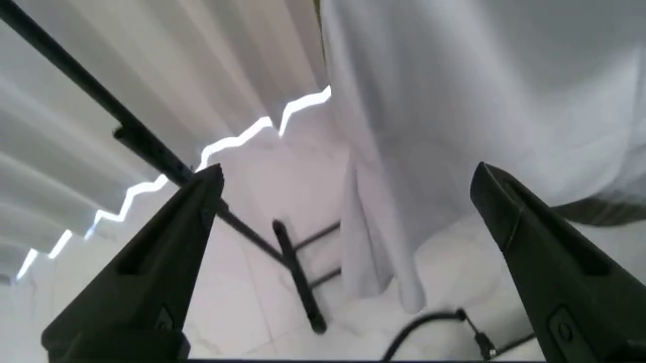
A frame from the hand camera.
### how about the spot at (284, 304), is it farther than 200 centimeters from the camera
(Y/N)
N.

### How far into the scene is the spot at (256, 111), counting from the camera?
About 139.9 centimeters.

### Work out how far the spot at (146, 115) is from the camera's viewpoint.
About 120.4 centimeters.

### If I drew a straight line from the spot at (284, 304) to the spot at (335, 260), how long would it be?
About 21.4 centimeters.

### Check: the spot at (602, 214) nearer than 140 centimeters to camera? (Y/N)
Y.

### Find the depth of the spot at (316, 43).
About 126.2 centimeters.

